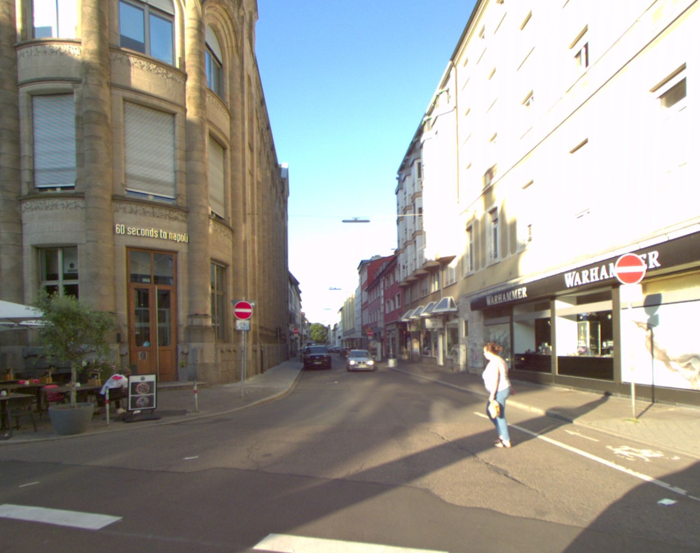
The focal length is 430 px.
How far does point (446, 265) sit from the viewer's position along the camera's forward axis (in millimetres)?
26864

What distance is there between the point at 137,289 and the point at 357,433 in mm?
12523

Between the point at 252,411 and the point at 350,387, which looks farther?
the point at 350,387

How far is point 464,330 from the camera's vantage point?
22.7 meters

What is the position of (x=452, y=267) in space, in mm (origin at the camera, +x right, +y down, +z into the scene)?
(6273, -488, 25696)

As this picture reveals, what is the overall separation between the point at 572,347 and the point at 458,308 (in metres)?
10.5

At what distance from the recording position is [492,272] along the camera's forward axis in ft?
62.9

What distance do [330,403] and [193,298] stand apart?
8.04 m

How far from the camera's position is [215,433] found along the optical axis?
9.07m

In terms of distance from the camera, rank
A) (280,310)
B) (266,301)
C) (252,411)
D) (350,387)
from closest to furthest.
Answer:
(252,411)
(350,387)
(266,301)
(280,310)

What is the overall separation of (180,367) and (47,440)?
6.99 meters

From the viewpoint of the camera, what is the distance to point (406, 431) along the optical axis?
810 cm

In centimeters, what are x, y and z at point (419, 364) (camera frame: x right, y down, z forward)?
(511, 640, 3011)

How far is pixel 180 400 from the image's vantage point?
14059 mm

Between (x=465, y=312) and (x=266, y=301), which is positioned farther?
(x=266, y=301)

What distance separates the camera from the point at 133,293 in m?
16.9

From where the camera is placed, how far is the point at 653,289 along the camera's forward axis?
10330 mm

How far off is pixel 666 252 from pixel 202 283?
51.4 ft

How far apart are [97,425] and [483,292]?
1418 centimetres

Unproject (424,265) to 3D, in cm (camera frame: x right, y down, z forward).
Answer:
(549, -66, 3079)

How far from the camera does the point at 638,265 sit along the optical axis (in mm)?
9227

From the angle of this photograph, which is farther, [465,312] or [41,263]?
[465,312]

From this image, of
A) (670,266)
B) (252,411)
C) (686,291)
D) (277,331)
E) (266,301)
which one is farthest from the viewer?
(277,331)
